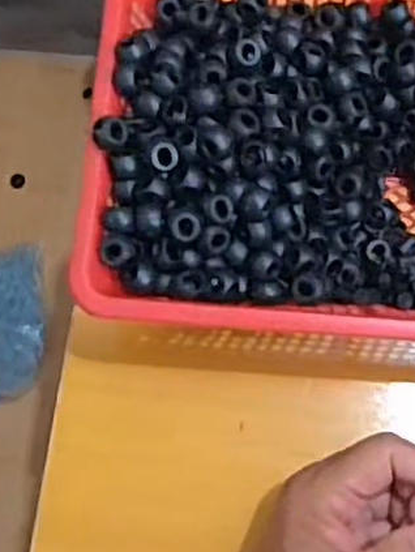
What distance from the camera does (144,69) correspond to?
0.43m

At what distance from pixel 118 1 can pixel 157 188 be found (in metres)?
0.11

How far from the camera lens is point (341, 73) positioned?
443 mm

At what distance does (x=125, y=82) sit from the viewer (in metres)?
0.42

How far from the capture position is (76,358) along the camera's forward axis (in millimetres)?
469

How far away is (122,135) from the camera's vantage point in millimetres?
415

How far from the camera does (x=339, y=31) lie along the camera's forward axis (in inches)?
17.94

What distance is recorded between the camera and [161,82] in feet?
1.38

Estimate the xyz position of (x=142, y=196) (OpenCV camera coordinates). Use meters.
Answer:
(-0.032, -0.041, 0.418)

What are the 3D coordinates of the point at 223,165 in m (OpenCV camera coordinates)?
(0.009, -0.056, 0.415)

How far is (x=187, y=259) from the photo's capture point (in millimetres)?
416

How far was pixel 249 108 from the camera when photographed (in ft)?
1.37

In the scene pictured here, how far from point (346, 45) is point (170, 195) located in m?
0.14

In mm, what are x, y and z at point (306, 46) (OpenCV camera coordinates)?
(55, -126, 446)
